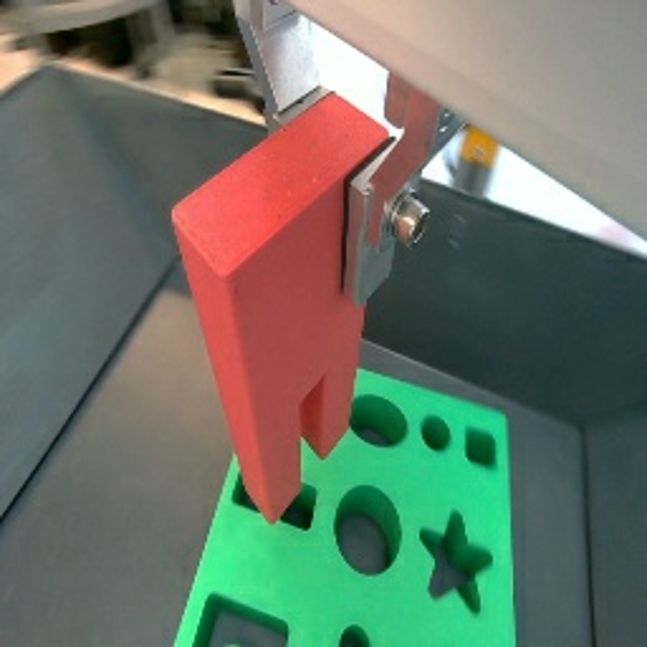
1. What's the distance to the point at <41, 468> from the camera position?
About 0.372 metres.
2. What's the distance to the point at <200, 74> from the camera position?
About 1.988 metres.
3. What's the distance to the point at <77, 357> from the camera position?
About 0.407 metres.
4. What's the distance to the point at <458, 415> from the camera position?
About 0.361 metres.
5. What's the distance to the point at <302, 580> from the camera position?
About 0.290 metres.
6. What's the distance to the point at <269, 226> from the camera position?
About 0.105 metres.
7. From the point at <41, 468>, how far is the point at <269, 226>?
About 0.385 metres.
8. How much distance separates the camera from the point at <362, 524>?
About 0.357 metres.
